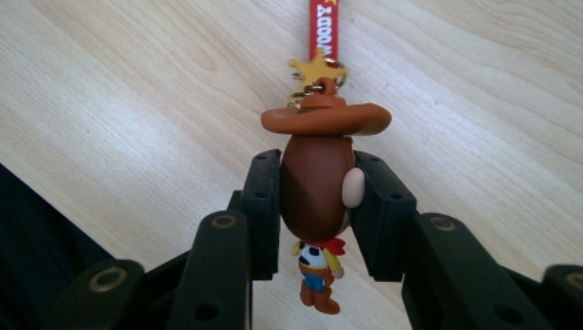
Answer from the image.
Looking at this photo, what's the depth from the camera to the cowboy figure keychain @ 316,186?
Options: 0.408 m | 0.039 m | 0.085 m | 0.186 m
0.085 m
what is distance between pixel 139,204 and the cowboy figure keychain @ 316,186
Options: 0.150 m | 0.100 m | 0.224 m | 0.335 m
0.150 m
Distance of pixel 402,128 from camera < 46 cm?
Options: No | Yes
Yes
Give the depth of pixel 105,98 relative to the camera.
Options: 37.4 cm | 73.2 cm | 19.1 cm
19.1 cm
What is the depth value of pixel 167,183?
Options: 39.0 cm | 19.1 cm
19.1 cm
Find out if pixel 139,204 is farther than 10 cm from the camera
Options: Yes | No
Yes
